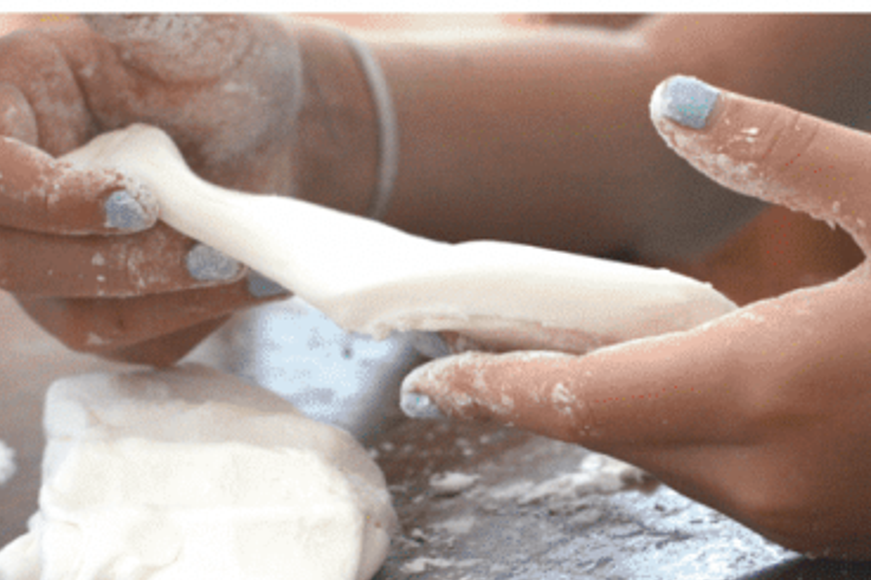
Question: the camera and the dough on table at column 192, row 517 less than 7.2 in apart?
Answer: No.

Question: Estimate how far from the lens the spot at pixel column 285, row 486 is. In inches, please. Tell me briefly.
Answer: The spot at pixel column 285, row 486 sits about 14.3 in away.

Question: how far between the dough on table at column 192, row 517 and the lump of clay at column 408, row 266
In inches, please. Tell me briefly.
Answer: About 3.0 in apart.

